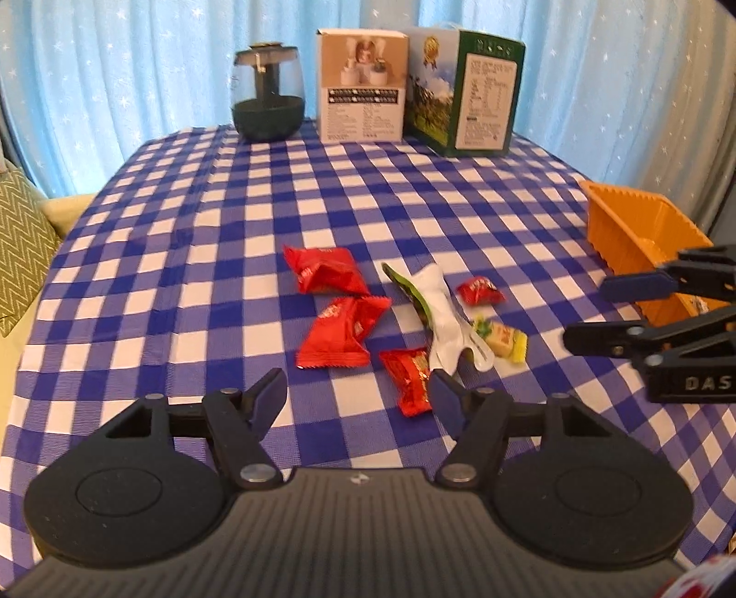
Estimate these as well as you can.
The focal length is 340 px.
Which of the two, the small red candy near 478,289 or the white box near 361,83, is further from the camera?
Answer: the white box
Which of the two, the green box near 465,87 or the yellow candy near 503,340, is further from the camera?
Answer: the green box
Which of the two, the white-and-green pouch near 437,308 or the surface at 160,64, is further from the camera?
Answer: the surface at 160,64
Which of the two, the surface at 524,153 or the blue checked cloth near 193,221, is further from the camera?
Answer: the surface at 524,153
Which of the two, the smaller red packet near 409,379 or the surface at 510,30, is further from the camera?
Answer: the surface at 510,30
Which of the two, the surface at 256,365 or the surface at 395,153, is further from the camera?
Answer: the surface at 395,153
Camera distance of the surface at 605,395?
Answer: 207 millimeters
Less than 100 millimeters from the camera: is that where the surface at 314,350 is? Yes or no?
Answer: no
